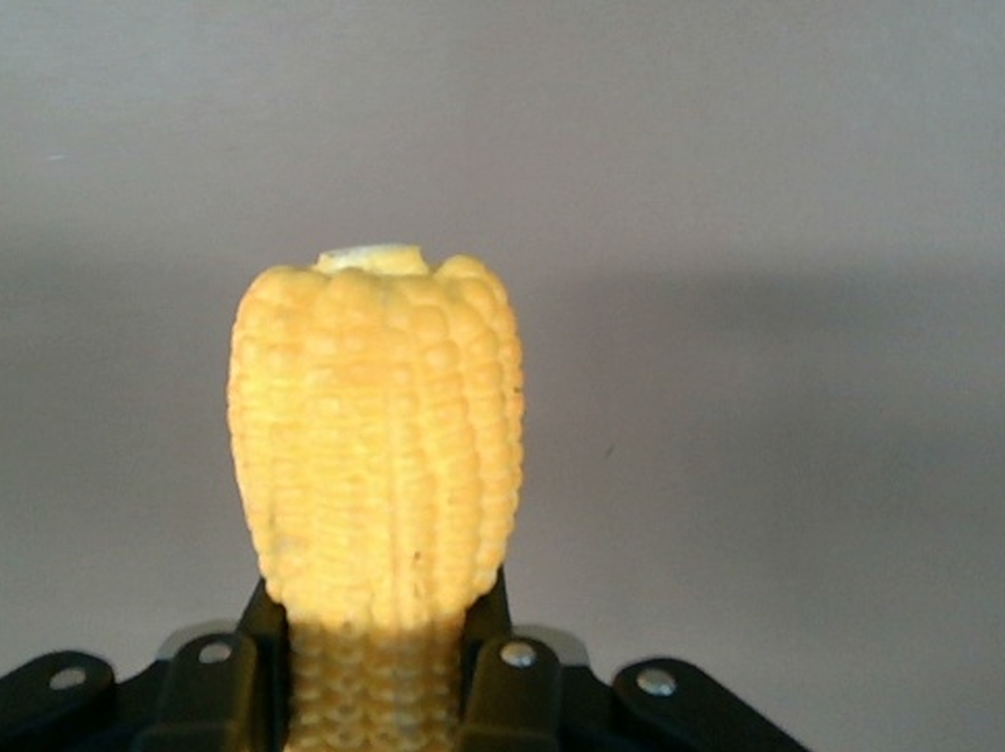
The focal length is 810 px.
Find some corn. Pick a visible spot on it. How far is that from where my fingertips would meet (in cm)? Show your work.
Where the fingertips would meet: pixel (391, 593), depth ≈ 16.4 cm
Corn: pixel (378, 361), depth ≈ 12.4 cm
Ahead = object depth − fingertip depth = 12.4 − 16.4 = -4.0 cm
Right of the fingertips ≈ 0.1 cm
Down from the fingertips ≈ -5.1 cm
Straight-line distance = √(ahead² + right² + down²) = √((-4.0)² + 0.1² + (-5.1)²) = 6.5 cm
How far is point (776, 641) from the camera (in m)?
0.375
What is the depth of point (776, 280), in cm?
34.0
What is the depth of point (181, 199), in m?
0.354
